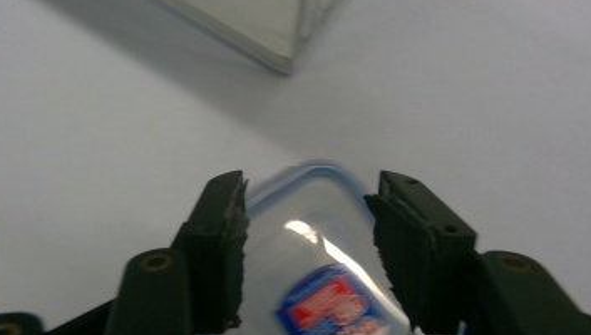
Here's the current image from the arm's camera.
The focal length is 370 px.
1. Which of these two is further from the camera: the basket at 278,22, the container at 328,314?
the basket
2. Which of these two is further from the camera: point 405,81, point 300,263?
point 405,81
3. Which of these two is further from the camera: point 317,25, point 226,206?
point 317,25
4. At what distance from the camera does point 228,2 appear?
9.0 inches
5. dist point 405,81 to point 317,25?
2.6 inches
